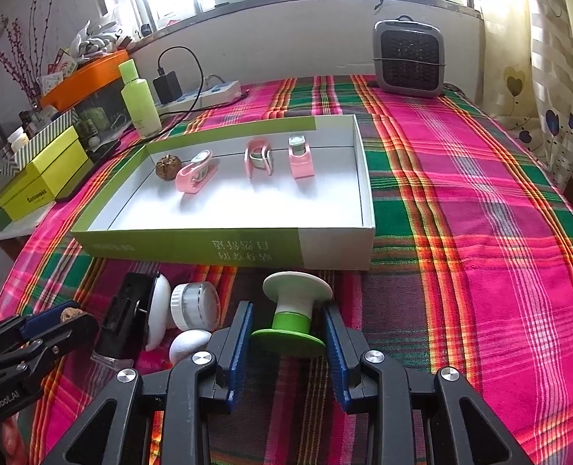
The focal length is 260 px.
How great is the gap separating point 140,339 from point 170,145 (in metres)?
0.22

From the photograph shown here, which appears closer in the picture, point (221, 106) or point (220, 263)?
point (220, 263)

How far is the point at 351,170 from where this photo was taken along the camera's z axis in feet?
0.69

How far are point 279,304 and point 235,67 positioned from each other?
64.5 centimetres

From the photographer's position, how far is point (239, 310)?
108 millimetres

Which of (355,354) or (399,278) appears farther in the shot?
(399,278)

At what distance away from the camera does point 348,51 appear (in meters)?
0.49

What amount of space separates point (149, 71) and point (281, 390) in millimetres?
803

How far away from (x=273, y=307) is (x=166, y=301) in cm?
5.9

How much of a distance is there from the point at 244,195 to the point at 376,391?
0.18 m

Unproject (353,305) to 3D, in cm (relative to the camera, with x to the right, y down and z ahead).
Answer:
(3.6, 3.9, 13.0)

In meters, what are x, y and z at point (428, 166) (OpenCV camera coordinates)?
(0.131, -0.063, 0.205)

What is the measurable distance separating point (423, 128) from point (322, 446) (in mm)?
317

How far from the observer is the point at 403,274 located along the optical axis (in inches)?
5.39

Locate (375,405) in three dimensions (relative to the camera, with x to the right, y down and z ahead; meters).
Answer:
(0.027, 0.051, 0.060)

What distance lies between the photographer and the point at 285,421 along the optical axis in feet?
0.31

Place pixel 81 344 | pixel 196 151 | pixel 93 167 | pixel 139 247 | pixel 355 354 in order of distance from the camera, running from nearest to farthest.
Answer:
pixel 355 354
pixel 81 344
pixel 139 247
pixel 196 151
pixel 93 167

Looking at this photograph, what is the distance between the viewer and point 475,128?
25.6 cm

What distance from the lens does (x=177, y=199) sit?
0.742 feet

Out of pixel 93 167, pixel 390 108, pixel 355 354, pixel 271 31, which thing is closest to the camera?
pixel 355 354

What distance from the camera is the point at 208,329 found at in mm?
119

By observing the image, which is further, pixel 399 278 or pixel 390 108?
pixel 390 108

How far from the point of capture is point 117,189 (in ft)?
0.74
